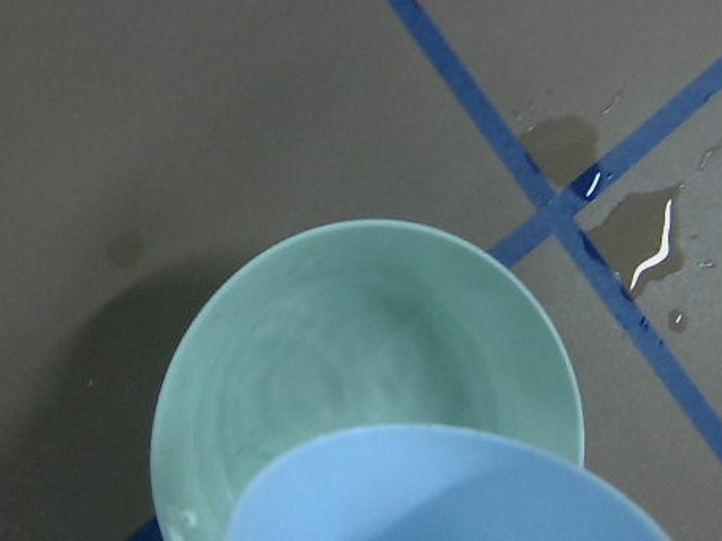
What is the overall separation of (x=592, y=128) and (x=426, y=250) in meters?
0.105

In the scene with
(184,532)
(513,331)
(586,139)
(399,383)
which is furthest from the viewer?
(586,139)

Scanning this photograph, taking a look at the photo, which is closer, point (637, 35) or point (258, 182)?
point (258, 182)

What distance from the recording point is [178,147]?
243mm

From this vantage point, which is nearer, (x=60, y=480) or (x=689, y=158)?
(x=60, y=480)

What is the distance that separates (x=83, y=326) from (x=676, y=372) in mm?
210

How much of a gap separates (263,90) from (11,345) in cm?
11.6

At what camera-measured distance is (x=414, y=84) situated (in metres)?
0.263

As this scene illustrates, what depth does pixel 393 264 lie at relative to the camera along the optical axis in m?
0.223

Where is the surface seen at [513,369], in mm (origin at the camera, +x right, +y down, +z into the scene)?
(48, 31, 229)

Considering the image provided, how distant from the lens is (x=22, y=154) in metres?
0.232

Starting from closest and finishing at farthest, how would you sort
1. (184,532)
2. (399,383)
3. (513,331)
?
(184,532)
(513,331)
(399,383)

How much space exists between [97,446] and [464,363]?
11.9 centimetres

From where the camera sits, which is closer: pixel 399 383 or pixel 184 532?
pixel 184 532

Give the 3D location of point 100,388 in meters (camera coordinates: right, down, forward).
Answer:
(-0.081, 0.037, 0.230)

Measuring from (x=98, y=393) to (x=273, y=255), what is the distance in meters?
0.078

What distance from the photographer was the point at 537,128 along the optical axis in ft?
0.892

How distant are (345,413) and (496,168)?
10.4cm

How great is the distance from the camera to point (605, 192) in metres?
0.275

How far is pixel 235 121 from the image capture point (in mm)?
248

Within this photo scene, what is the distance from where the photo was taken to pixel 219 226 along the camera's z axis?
24.3 cm

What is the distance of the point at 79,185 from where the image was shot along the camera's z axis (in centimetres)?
23.5

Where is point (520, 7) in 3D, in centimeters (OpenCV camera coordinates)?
(6.1, -10.1, 27.6)
